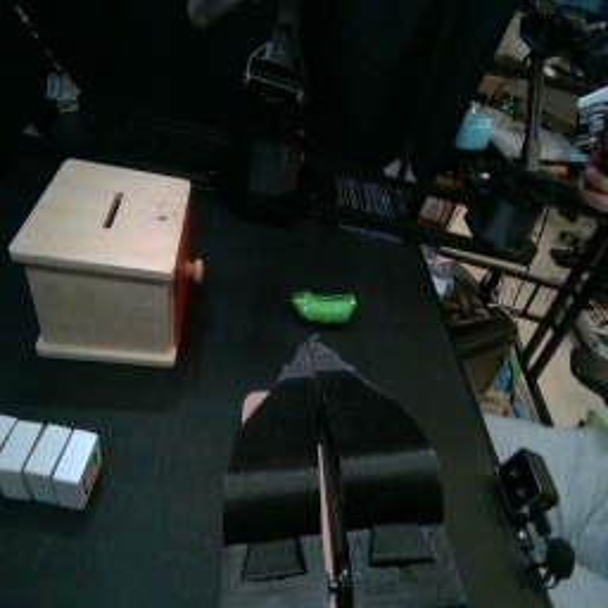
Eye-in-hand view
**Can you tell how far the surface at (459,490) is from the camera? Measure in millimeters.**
72

